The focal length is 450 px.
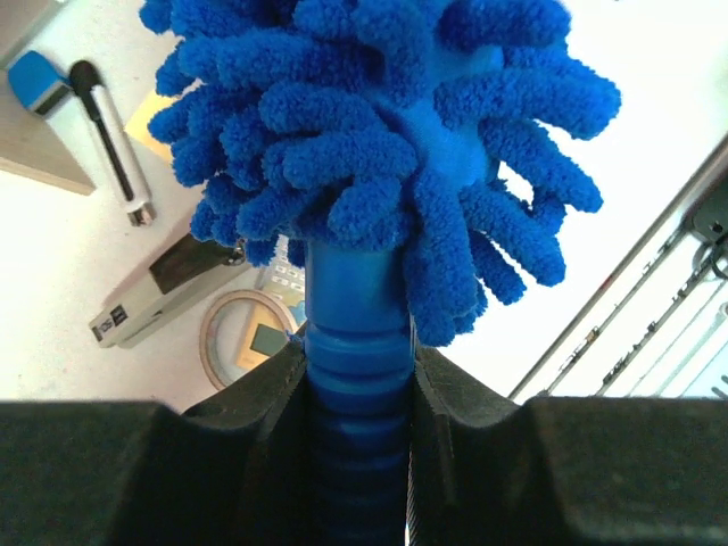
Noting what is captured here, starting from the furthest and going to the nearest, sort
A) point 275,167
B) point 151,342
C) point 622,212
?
point 151,342, point 622,212, point 275,167

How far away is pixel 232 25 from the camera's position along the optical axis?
0.079 metres

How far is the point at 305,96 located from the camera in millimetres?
71

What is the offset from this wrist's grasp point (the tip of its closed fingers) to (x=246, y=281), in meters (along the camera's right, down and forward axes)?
(-0.098, -0.010, 0.230)

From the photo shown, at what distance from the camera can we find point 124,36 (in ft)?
1.341

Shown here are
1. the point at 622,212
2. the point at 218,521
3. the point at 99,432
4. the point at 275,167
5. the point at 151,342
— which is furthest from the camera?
the point at 151,342

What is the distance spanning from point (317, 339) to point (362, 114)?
47mm

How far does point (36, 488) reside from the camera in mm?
30

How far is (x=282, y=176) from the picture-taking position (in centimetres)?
7.7

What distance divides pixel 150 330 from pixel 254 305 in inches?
3.94

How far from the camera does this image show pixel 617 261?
0.344 meters

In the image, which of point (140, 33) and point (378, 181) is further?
point (140, 33)

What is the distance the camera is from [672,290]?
1.109 ft

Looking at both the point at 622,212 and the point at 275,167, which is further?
the point at 622,212

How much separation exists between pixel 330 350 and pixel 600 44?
1.250 ft

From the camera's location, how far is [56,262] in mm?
406

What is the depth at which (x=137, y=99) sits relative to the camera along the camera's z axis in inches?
15.89

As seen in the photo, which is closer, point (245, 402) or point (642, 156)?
point (245, 402)

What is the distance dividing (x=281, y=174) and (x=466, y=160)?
0.112 feet

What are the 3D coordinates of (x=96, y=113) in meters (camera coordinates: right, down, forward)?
(-0.239, -0.142, 0.394)

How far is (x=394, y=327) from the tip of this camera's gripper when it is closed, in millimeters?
56

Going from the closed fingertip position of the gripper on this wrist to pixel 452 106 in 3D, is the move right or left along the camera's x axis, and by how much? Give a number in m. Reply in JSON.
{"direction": "right", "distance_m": 0.017}

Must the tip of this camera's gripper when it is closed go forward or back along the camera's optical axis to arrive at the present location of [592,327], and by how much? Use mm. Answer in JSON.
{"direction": "forward", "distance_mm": 194}

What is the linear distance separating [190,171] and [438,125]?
4.7 centimetres

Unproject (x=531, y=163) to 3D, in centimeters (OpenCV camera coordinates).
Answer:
(3.0, -2.0, 8.0)

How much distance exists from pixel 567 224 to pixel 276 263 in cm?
23.2

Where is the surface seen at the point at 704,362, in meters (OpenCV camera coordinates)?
(0.254, 0.067, 0.330)
